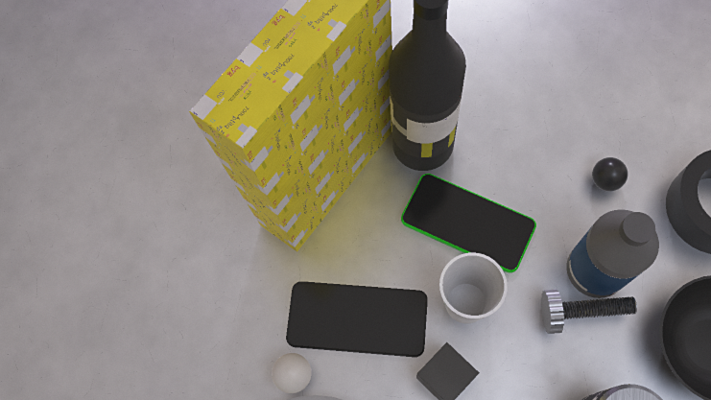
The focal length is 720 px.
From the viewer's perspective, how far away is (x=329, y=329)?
2.648 feet

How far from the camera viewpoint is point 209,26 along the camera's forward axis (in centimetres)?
96.1

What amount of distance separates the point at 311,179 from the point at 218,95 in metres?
0.185

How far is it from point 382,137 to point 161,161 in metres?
0.275

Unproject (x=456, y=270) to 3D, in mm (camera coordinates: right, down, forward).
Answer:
(108, 76, 771)

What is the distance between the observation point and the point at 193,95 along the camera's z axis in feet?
3.044

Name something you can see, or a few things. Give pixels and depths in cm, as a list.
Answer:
- ball (609, 174): 81.6 cm
- box (305, 102): 61.6 cm

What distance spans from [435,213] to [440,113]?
0.500 ft

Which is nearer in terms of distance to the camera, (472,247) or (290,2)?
(290,2)

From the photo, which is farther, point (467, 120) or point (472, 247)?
point (467, 120)

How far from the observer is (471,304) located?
31.89 inches

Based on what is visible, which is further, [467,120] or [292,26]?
[467,120]

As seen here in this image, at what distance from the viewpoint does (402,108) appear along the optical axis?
73.9 cm

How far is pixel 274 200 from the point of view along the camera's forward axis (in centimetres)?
68.9

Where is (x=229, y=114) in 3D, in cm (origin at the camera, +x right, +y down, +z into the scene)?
(-9.9, -6.8, 57.6)

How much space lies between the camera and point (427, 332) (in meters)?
0.807

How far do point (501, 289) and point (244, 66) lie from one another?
1.140ft

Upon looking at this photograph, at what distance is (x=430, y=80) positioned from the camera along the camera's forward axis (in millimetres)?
681
